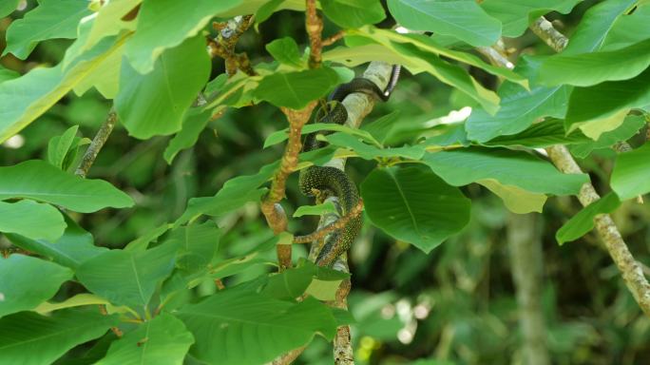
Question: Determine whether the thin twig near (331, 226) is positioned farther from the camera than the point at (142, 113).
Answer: yes

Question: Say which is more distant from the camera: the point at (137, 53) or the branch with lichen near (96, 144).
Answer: the branch with lichen near (96, 144)

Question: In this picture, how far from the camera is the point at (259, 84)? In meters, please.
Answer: 1.47 metres

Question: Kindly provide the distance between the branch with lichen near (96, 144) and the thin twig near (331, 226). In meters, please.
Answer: 0.55 metres

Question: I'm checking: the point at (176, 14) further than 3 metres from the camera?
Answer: no

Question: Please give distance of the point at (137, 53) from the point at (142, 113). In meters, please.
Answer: 0.12 metres

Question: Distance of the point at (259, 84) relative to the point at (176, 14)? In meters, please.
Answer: 0.17 metres

